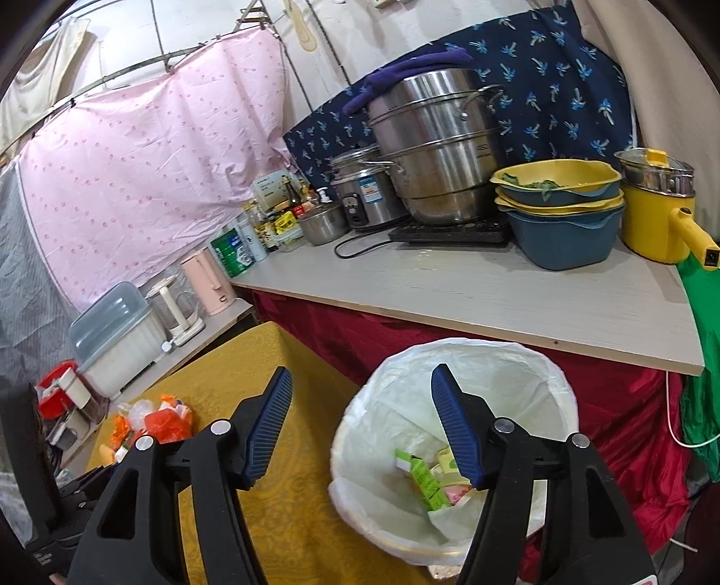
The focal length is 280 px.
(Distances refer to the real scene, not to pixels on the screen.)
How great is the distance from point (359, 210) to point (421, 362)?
1.904 ft

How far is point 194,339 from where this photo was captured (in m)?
0.832

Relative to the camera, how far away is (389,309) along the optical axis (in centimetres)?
44.6

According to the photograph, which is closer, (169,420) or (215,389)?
(169,420)

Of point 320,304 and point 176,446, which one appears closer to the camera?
point 176,446

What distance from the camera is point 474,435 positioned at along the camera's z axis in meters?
0.073

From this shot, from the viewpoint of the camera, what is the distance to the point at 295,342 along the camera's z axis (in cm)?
65.0

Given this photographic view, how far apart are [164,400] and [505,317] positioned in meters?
0.612

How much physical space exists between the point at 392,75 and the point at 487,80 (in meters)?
0.404

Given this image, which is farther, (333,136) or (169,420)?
(333,136)

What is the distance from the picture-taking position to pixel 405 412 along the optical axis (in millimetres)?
350

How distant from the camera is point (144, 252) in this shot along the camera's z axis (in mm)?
870

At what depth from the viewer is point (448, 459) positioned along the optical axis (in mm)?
345

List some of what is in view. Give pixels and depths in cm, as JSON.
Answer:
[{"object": "lined bin", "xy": [531, 360], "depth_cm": 25.8}, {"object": "green carton", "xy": [425, 479], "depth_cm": 31.5}]

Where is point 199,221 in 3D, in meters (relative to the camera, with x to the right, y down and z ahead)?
(-0.715, -0.358, 1.043)

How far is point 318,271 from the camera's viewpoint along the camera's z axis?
730 mm

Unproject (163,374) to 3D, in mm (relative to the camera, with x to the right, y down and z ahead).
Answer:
(-629, 227, 698)

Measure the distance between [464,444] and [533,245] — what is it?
38.8cm
